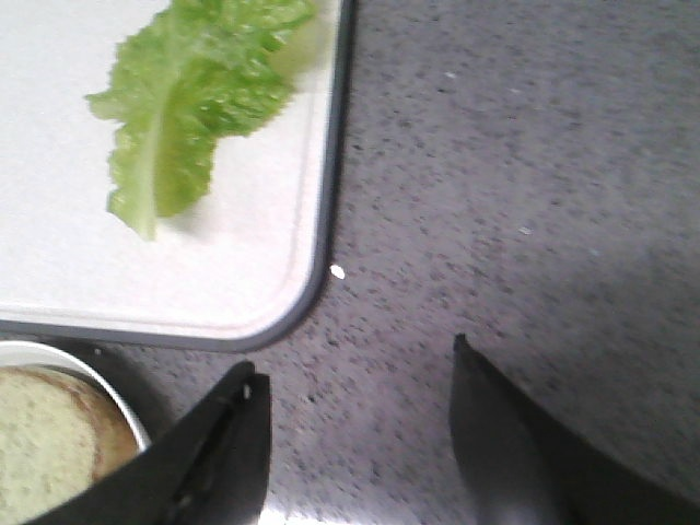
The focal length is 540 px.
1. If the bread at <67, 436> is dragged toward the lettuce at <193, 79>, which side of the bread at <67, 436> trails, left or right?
Left
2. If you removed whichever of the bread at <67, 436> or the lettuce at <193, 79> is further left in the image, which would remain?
The lettuce
